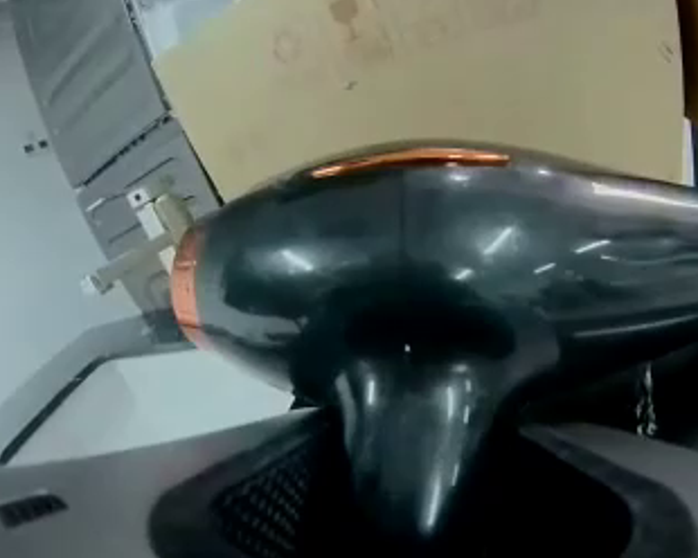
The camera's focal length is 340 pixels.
Is it the case that the cardboard box at 433,21 lies farther from the camera than point 278,37? Reply YES or NO. Answer: NO
closer one? point 149,174 / point 546,1
Reply in plain English. Answer: I'd say point 546,1.
Estimate depth: point 516,73. Reply in plain English. Answer: Estimated at 22.4 cm.
Give me the depth of point 399,23. Reply in plain English. Answer: It's 22.5 cm away.
Need depth of point 399,127 from the camera. Reply in plain English. Answer: I'd estimate 28.2 cm.
How far is point 681,104 from where the picture was taken? Reply in plain English. Answer: 19.4 cm from the camera.
